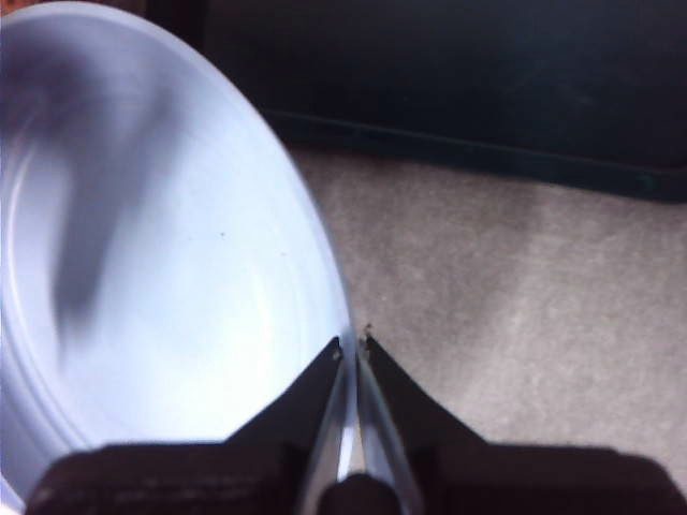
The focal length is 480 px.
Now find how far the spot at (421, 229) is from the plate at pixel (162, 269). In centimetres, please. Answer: It comes to 10.3 cm.
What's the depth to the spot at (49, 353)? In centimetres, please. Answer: Looks like 18.6 cm.
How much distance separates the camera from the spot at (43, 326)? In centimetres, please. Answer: The spot at (43, 326) sits about 18.6 cm away.
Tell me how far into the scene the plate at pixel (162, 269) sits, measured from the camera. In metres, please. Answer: Around 0.167 m.
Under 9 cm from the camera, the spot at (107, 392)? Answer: No
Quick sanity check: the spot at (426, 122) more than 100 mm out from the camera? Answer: Yes
